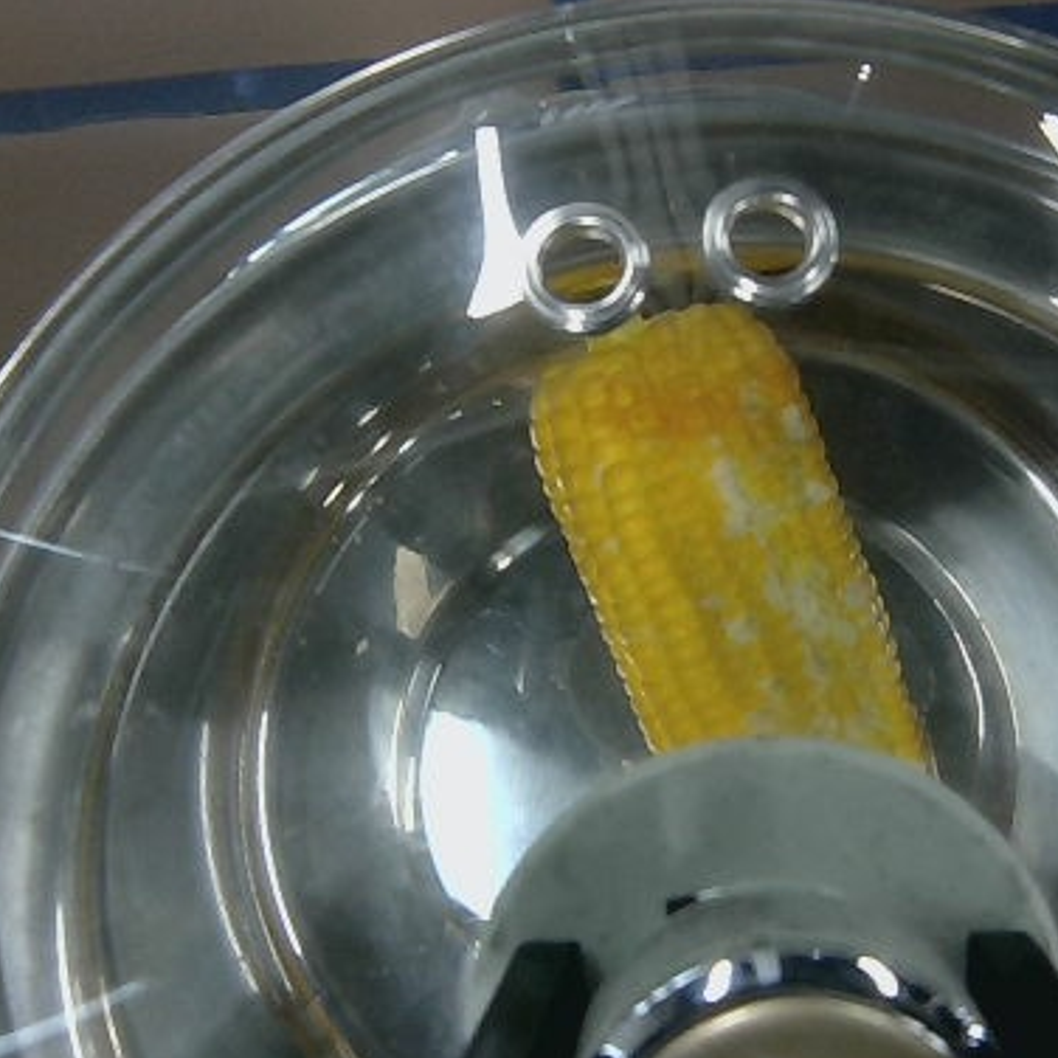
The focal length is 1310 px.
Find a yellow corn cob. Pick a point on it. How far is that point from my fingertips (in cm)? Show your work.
Where the fingertips would meet: pixel (768, 1003), depth ≈ 16.0 cm
Yellow corn cob: pixel (721, 536), depth ≈ 22.8 cm
Ahead = object depth - fingertip depth = 22.8 - 16.0 = 6.8 cm
Right of the fingertips ≈ -0.3 cm
Down from the fingertips ≈ -5.7 cm
Straight-line distance = √(ahead² + right² + down²) = √(6.8² + (-0.3)² + (-5.7)²) = 8.9 cm
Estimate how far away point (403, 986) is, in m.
0.28
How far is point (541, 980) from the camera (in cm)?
14.2
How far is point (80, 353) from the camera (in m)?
0.18
